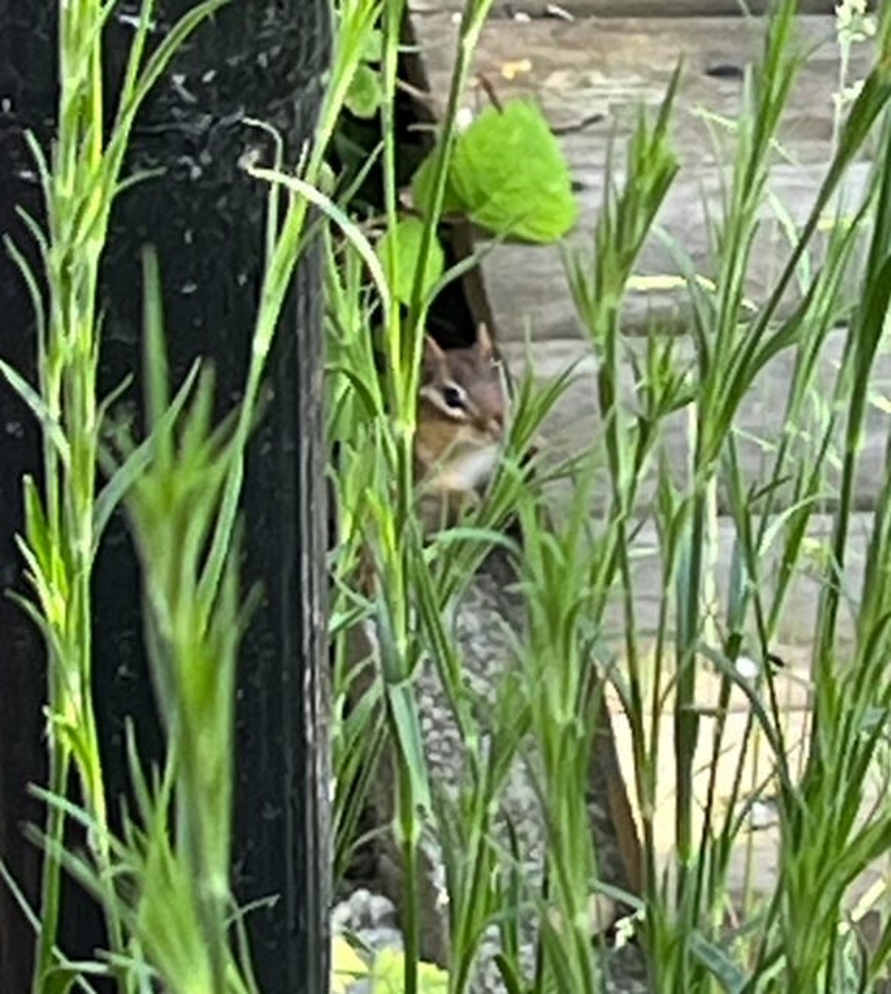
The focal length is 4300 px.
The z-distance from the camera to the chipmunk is 1.7 m.
